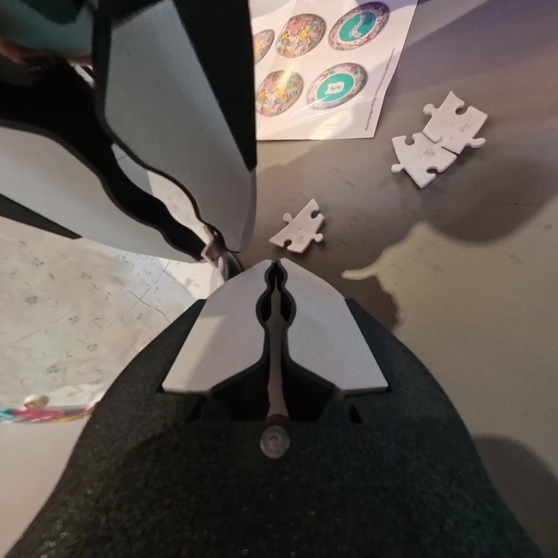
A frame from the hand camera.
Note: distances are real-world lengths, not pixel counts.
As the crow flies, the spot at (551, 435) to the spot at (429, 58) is 22 cm.
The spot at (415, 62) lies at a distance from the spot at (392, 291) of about 16 cm.
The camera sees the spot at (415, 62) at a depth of 16 cm.
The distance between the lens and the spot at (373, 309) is 13 cm.
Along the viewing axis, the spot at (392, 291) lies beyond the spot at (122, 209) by 5 cm.
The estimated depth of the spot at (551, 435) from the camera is 9 cm.
